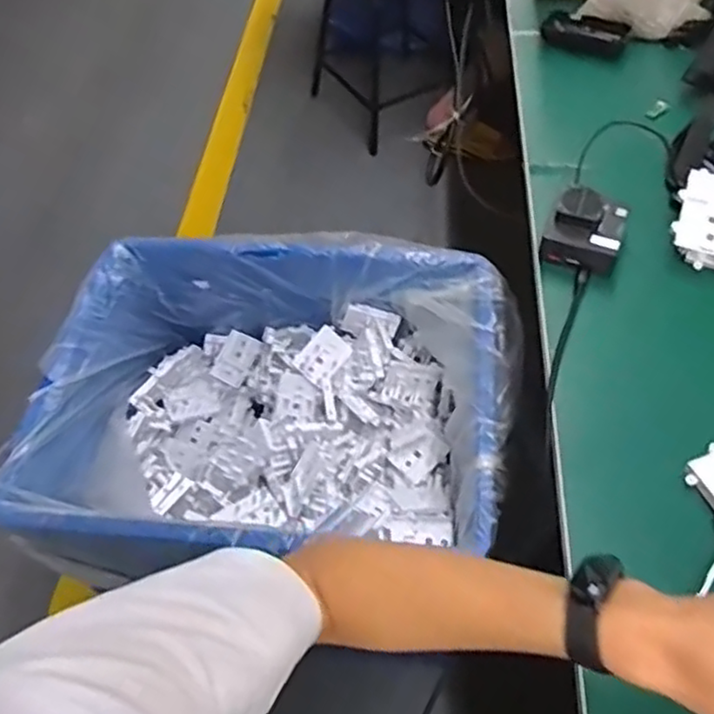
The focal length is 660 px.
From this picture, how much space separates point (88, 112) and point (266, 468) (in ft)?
5.911

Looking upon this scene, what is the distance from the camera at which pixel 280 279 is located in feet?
2.994

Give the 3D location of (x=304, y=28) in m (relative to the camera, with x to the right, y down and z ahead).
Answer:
(-0.167, -1.052, 2.055)

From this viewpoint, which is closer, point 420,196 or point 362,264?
point 362,264

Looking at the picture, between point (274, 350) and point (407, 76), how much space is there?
53.64 inches

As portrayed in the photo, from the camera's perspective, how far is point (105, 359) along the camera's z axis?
2.810 feet

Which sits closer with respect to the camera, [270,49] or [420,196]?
[420,196]

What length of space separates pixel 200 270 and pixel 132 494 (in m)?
0.319

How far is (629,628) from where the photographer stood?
12.52 inches

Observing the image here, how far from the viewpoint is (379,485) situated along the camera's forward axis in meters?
0.914

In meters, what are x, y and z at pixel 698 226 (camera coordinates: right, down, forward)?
(0.321, -0.123, 0.604)

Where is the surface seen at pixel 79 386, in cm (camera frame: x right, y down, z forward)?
(-34.0, 3.5, 81.7)

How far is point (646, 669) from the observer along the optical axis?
0.304 meters

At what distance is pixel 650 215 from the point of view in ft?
2.172

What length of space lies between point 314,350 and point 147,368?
248 millimetres

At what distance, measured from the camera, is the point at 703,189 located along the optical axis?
61.1 centimetres

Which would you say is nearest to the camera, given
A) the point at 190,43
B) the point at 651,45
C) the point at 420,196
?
the point at 651,45

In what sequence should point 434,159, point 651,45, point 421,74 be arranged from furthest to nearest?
point 421,74 → point 434,159 → point 651,45

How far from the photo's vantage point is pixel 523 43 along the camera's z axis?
846 millimetres

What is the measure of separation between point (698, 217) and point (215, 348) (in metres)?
0.713

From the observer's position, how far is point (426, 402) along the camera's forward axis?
945mm

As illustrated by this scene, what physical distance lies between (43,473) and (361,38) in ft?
4.804

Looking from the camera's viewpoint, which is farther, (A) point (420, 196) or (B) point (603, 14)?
(A) point (420, 196)
